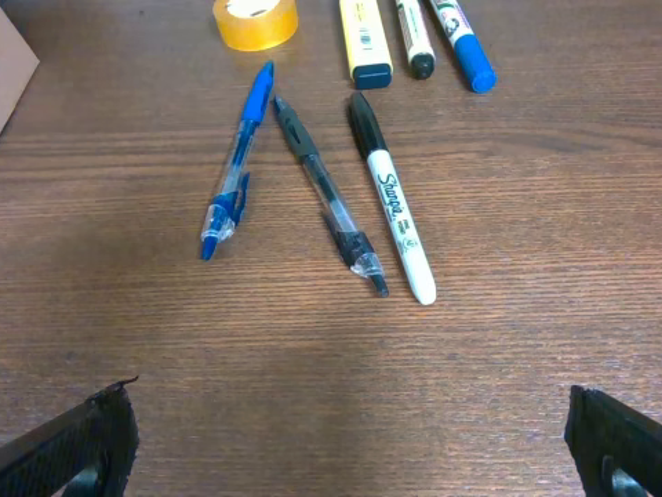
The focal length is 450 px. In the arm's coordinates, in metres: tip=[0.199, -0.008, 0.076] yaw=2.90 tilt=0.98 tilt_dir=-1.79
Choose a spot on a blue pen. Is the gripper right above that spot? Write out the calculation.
Blue pen: at (229, 202)
Spot straight below the gripper: (364, 460)
Gap right in the image ≈ -0.067 m
Gap up in the image ≈ 0.117 m
Image right, in the arm's axes = (cos(yaw), sin(yaw)) = (cos(2.90), sin(2.90)) = (-0.971, 0.239)
Image up, in the arm's axes = (-sin(yaw), cos(yaw)) = (-0.239, -0.971)
Move = gap right × image right + gap up × image up = -0.067 × (-0.971, 0.239) + 0.117 × (-0.239, -0.971) = (0.037, -0.130) m
New position = tip + move = (0.199, -0.008) + (0.037, -0.130) = (0.236, -0.138) m
Distance to move = √(0.037² + (-0.130)²) = 0.135 m
Lined up (within 0.02 m)? 0.135 ≥ 0.02, so no
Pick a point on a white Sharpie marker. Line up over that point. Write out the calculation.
White Sharpie marker: at (364, 124)
Spot straight below the gripper: (364, 460)
Gap right in the image ≈ 0.001 m
Gap up in the image ≈ 0.166 m
Image right, in the arm's axes = (cos(yaw), sin(yaw)) = (cos(2.90), sin(2.90)) = (-0.971, 0.239)
Image up, in the arm's axes = (-sin(yaw), cos(yaw)) = (-0.239, -0.971)
Move = gap right × image right + gap up × image up = 0.001 × (-0.971, 0.239) + 0.166 × (-0.239, -0.971) = (-0.041, -0.161) m
New position = tip + move = (0.199, -0.008) + (-0.041, -0.161) = (0.158, -0.169) m
Distance to move = √((-0.041)² + (-0.161)²) = 0.166 m
Already lined up (within 0.02 m)? 0.166 ≥ 0.02, so no
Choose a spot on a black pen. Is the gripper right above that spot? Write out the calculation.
Black pen: at (355, 247)
Spot straight below the gripper: (364, 460)
Gap right in the image ≈ -0.004 m
Gap up in the image ≈ 0.091 m
Image right, in the arm's axes = (cos(yaw), sin(yaw)) = (cos(2.90), sin(2.90)) = (-0.971, 0.239)
Image up, in the arm's axes = (-sin(yaw), cos(yaw)) = (-0.239, -0.971)
Move = gap right × image right + gap up × image up = -0.004 × (-0.971, 0.239) + 0.091 × (-0.239, -0.971) = (-0.018, -0.089) m
New position = tip + move = (0.199, -0.008) + (-0.018, -0.089) = (0.181, -0.097) m
Distance to move = √((-0.018)² + (-0.089)²) = 0.091 m
Lined up (within 0.02 m)? 0.091 ≥ 0.02, so no
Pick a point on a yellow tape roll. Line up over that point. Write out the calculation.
Yellow tape roll: at (257, 22)
Spot straight below the gripper: (364, 460)
Gap right in the image ≈ -0.067 m
Gap up in the image ≈ 0.255 m
Image right, in the arm's axes = (cos(yaw), sin(yaw)) = (cos(2.90), sin(2.90)) = (-0.971, 0.239)
Image up, in the arm's axes = (-sin(yaw), cos(yaw)) = (-0.239, -0.971)
Move = gap right × image right + gap up × image up = -0.067 × (-0.971, 0.239) + 0.255 × (-0.239, -0.971) = (0.004, -0.264) m
New position = tip + move = (0.199, -0.008) + (0.004, -0.264) = (0.203, -0.272) m
Distance to move = √(0.004² + (-0.264)²) = 0.264 m
Already lined up (within 0.02 m)? 0.264 ≥ 0.02, so no
